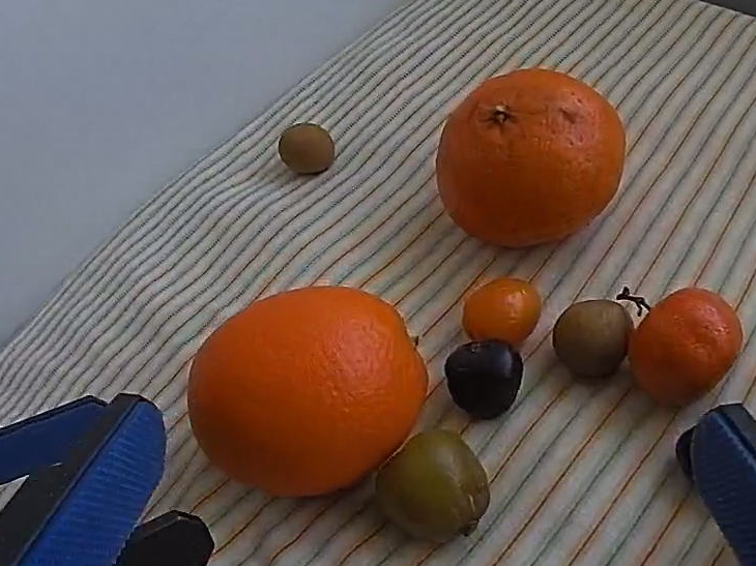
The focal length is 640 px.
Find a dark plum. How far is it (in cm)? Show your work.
Location: (484, 379)
Edge pixels: (444, 380), (521, 380)
Apparent size = 521 − 444 = 77 px
Physical size ≈ 2.5 cm
Distance = focal length × physical size ÷ apparent size = 640 × 2.5 ÷ 77 = 20.8 cm
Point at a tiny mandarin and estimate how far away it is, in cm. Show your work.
Location: (502, 308)
Edge pixels: (463, 304), (539, 316)
Apparent size = √((539 − 463)² + (316 − 304)²) = 77 px
Physical size ≈ 2.6 cm
Distance = focal length × physical size ÷ apparent size = 640 × 2.6 ÷ 77 = 21.6 cm
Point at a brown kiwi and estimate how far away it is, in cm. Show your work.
Location: (592, 337)
Edge pixels: (578, 378), (602, 299)
Apparent size = √((602 − 578)² + (378 − 299)²) = 83 px
Physical size ≈ 2.8 cm
Distance = focal length × physical size ÷ apparent size = 640 × 2.8 ÷ 83 = 21.6 cm
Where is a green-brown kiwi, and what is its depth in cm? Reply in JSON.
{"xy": [432, 484], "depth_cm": 17.2}
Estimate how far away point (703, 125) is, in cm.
27.0
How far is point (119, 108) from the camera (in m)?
0.302
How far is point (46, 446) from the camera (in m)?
0.178
